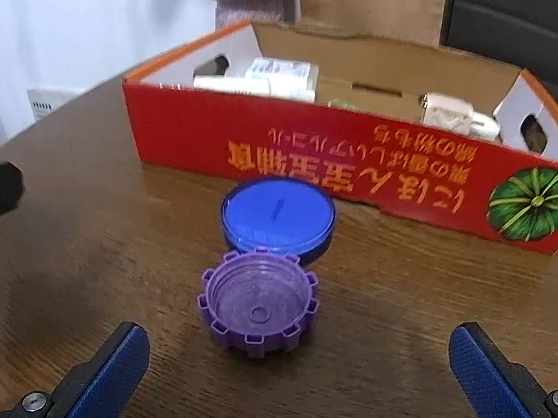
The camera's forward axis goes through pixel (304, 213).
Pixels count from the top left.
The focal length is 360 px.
Assuming the axes x right, y down, z forward, what is the location of the green pumpkin graphic in meters relative to the camera? (0.139, -0.006, 0.188)
